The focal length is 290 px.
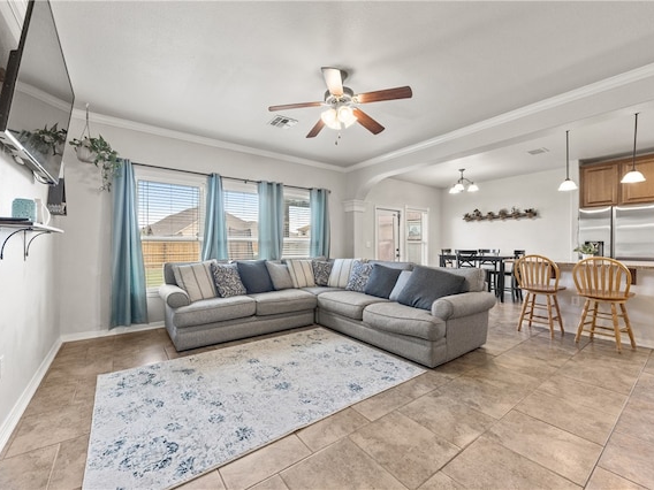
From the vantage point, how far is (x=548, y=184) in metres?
6.69

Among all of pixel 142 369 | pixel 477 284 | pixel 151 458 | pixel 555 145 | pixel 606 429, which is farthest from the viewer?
pixel 555 145

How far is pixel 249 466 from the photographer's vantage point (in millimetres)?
1546

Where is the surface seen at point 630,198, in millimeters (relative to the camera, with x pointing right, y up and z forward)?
(5192, 799, 5254)

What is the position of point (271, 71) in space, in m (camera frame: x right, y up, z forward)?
(-0.53, 1.62, 2.73)

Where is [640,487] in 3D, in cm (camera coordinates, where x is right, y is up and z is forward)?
(152, -118, 149)

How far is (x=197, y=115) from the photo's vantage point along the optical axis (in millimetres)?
3635

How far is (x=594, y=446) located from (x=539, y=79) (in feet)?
10.1

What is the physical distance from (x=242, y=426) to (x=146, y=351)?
6.27 ft

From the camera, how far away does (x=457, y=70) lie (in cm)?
281

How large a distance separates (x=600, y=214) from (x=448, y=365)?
493cm

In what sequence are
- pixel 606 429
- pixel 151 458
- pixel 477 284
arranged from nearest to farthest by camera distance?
1. pixel 151 458
2. pixel 606 429
3. pixel 477 284

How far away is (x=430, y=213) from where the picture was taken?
27.1ft

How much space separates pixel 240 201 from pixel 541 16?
4.11 metres

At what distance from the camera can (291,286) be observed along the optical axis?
447 centimetres

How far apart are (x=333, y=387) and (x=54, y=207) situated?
3.20m

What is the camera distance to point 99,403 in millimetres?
2110

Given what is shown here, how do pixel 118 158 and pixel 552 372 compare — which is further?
pixel 118 158

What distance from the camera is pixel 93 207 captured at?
359 cm

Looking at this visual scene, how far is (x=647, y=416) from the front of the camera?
6.83 feet

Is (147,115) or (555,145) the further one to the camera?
(555,145)

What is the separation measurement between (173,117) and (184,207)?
1250 millimetres
